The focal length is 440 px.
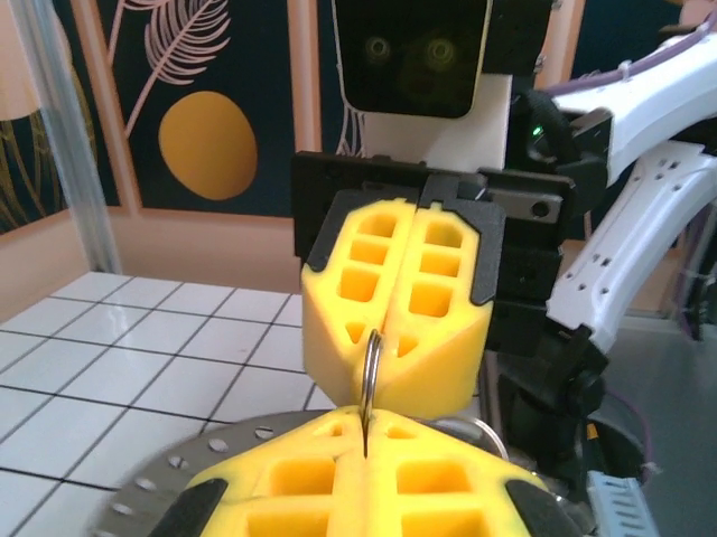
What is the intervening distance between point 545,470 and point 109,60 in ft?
2.745

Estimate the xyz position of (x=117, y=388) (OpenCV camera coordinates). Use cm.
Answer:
(-29.2, 14.4, 53.7)

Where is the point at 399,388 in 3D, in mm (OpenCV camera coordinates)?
(10, 27, 100)

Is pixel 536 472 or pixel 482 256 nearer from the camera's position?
pixel 482 256

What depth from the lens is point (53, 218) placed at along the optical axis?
77.1 centimetres

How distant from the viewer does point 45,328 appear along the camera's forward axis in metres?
0.652

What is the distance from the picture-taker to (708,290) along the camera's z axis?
62.8cm

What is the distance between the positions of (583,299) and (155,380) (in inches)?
19.34

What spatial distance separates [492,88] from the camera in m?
0.140

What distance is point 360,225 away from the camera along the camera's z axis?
0.428 feet

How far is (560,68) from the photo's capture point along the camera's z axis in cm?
59.0

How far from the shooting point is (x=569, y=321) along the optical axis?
0.384 metres

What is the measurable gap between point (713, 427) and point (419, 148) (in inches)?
21.03

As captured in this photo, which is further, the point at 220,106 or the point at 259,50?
the point at 220,106

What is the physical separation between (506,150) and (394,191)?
13.4 centimetres

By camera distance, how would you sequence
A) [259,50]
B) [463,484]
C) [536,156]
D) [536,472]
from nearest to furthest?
[463,484]
[536,156]
[536,472]
[259,50]

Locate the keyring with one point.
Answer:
[370,375]

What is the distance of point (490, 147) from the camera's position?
157mm
